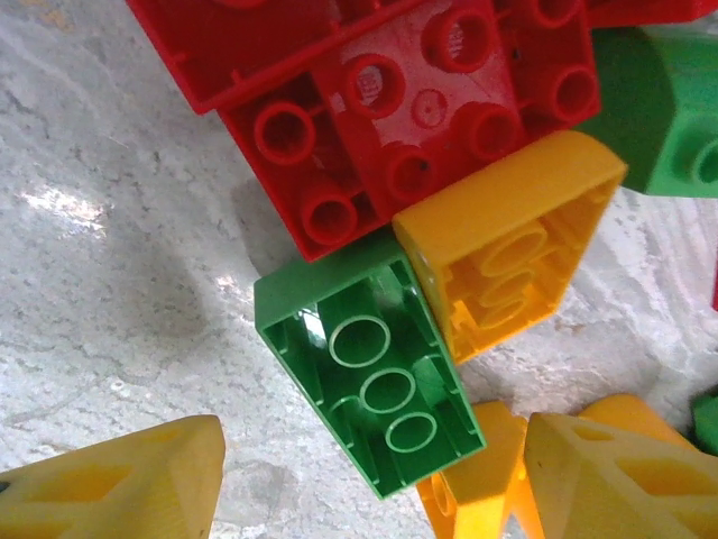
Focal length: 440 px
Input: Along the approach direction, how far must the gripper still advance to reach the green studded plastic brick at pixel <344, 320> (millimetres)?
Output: Roughly 7mm.
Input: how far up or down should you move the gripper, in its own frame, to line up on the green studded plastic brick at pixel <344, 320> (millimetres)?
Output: About 24mm up.
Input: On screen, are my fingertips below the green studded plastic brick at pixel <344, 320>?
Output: Yes.
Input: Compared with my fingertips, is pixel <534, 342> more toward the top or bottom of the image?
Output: Pixel <534, 342> is nearer the top of the image than the fingertips.
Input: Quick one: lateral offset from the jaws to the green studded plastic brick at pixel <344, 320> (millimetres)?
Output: 5mm to the left, approximately.
